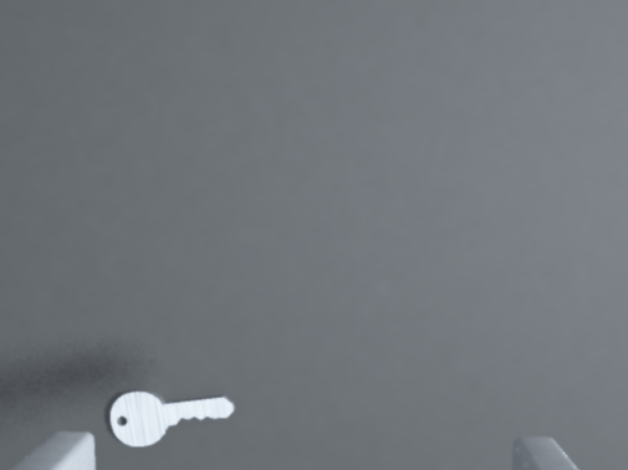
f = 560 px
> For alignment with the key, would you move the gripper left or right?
Left.
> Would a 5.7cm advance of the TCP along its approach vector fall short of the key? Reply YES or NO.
YES.
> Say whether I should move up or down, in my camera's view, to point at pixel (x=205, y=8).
Up.
